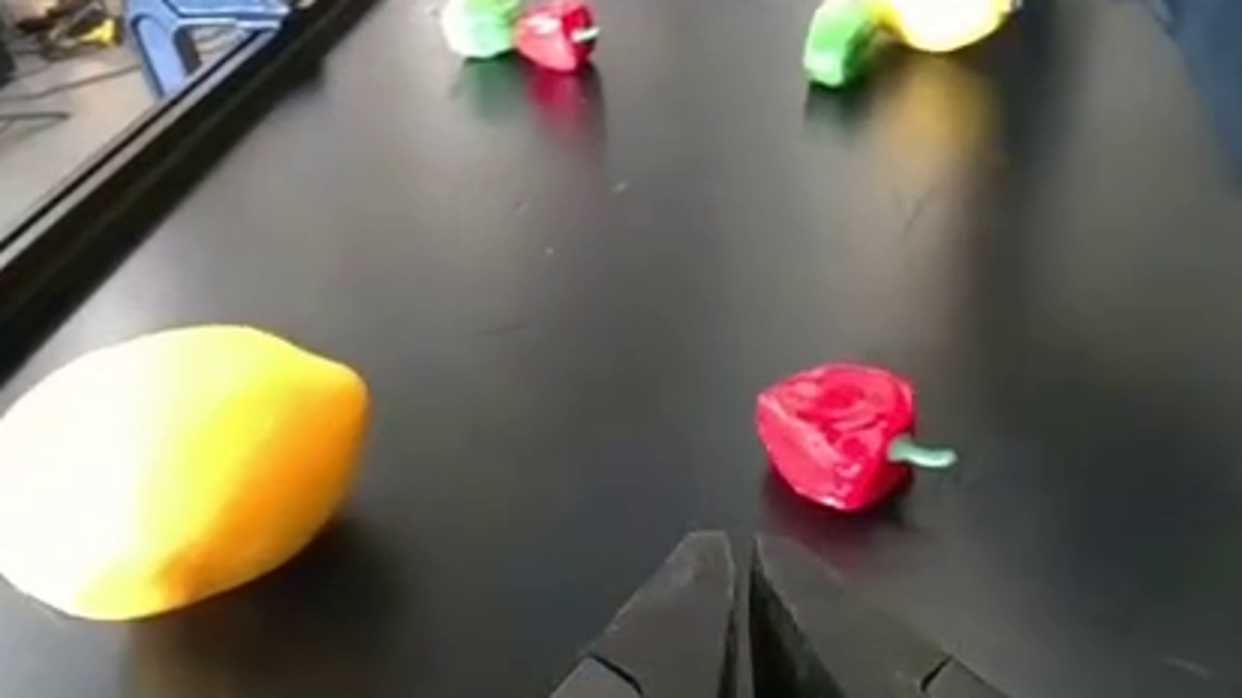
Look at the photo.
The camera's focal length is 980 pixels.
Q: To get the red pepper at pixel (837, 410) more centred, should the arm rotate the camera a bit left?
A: no
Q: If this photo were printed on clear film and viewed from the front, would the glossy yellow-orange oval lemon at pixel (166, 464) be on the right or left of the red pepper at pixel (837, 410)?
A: left
